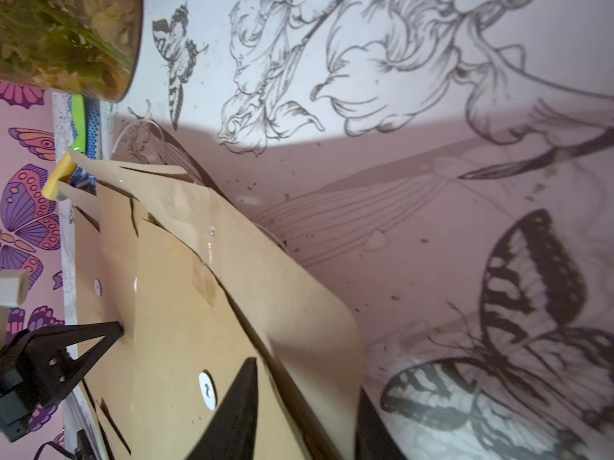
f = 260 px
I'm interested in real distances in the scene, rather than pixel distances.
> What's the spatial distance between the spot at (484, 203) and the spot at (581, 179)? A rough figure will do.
Approx. 22 millimeters.
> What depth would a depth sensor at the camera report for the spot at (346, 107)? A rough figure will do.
Approx. 115 millimeters.
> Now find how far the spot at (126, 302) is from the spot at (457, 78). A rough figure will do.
Approx. 347 millimeters.
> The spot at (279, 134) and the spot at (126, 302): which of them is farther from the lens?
The spot at (126, 302).
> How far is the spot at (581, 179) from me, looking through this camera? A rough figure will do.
Approx. 75 millimeters.
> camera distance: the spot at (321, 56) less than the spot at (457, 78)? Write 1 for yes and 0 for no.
0
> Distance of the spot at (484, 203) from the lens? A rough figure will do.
Approx. 88 millimeters.
